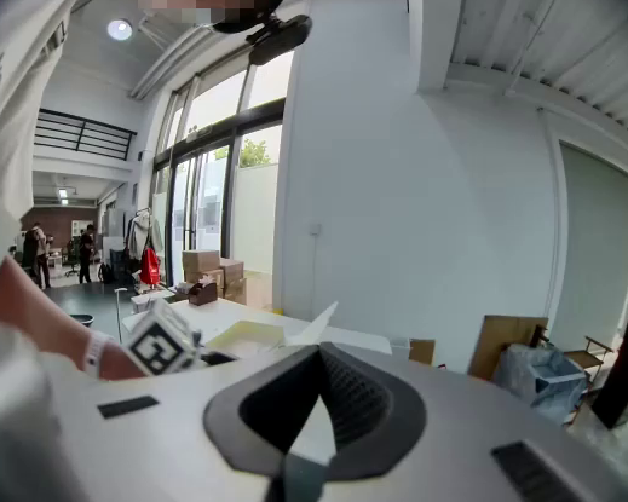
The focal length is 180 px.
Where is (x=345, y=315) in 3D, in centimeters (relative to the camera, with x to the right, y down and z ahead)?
(23.8, 48.9, 133.6)

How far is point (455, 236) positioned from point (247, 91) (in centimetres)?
307.5

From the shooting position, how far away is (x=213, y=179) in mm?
2306

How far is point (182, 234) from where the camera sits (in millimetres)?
2604

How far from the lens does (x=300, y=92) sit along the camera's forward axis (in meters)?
1.415

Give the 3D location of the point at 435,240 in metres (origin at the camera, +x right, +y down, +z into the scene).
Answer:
(0.802, -0.074, 1.079)

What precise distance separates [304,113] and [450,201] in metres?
1.394

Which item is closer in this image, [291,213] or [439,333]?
[439,333]

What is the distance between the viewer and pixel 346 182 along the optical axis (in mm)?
1294

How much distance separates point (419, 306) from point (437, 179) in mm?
883

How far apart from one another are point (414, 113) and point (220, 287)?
2.154m

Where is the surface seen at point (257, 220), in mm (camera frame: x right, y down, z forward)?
(-653, -348, 2041)

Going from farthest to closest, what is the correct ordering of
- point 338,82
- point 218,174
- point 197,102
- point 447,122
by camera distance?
1. point 197,102
2. point 218,174
3. point 338,82
4. point 447,122

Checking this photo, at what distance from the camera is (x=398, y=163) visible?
3.755ft

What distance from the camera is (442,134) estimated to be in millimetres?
1005

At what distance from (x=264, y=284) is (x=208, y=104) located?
10.751ft

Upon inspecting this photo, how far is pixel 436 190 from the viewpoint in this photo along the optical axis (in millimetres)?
1057

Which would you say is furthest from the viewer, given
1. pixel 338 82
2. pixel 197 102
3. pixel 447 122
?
pixel 197 102

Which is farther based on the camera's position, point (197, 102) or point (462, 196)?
point (197, 102)

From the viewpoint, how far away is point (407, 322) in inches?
45.76

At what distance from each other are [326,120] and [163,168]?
3.559 metres

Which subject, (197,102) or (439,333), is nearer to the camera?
(439,333)

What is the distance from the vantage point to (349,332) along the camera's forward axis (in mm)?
815
